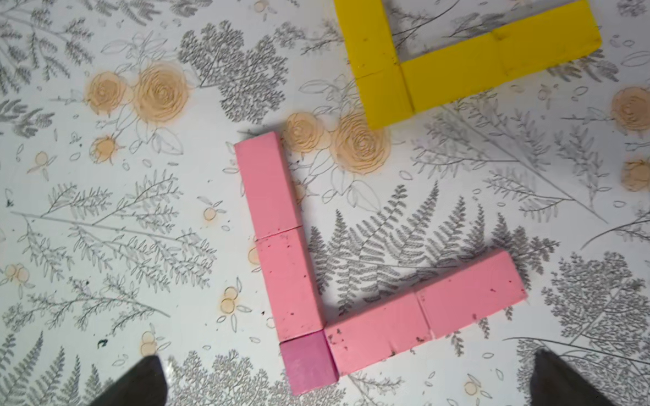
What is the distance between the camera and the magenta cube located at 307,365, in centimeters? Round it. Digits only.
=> 24
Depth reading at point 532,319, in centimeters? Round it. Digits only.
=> 24
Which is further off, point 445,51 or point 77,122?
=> point 77,122
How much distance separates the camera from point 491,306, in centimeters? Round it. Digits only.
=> 22
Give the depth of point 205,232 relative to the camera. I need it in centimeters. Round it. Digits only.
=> 27
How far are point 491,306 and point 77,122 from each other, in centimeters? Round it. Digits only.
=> 31
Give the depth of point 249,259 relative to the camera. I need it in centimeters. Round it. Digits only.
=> 26
